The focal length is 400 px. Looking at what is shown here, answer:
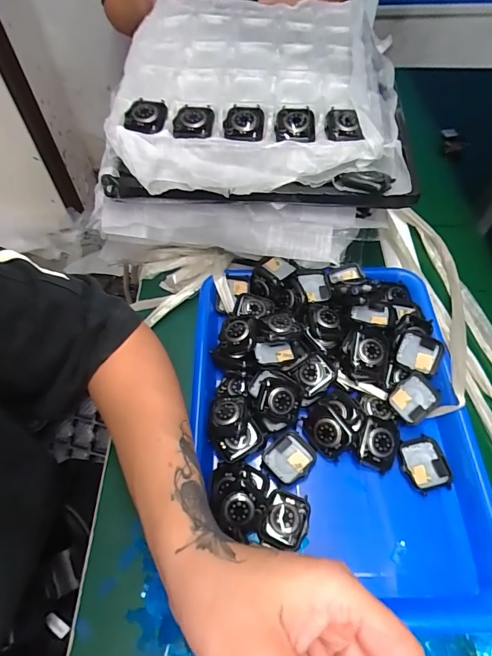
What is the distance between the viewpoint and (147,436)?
273mm

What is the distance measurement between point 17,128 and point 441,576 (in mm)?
1439

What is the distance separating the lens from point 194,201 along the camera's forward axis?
40.0cm

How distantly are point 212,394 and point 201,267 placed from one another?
155 millimetres

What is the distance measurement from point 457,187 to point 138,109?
2.843ft

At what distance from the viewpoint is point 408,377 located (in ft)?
1.242

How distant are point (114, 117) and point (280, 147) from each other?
16.6 centimetres

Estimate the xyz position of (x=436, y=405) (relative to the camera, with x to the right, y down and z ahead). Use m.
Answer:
(0.177, 0.072, 0.374)

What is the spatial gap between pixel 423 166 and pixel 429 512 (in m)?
0.853

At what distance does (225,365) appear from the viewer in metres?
0.399

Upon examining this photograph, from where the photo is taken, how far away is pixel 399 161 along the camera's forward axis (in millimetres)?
392

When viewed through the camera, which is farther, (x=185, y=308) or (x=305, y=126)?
(x=185, y=308)

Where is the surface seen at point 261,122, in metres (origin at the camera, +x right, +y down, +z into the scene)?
(0.015, -0.200, 0.390)

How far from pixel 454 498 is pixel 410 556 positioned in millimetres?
61

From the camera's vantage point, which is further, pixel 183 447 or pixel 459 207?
pixel 459 207

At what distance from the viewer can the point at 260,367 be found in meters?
0.390

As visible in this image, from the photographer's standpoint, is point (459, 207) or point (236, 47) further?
point (459, 207)

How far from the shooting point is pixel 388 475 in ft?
1.174

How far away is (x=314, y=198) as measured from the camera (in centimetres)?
38.5

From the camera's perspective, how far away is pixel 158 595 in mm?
314

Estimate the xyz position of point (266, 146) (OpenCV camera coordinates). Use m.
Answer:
(0.019, -0.170, 0.376)

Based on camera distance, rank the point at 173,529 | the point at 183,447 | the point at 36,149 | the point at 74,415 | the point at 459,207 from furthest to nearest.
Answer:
the point at 36,149, the point at 459,207, the point at 74,415, the point at 183,447, the point at 173,529

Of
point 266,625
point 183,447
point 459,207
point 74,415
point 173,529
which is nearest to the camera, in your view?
point 266,625
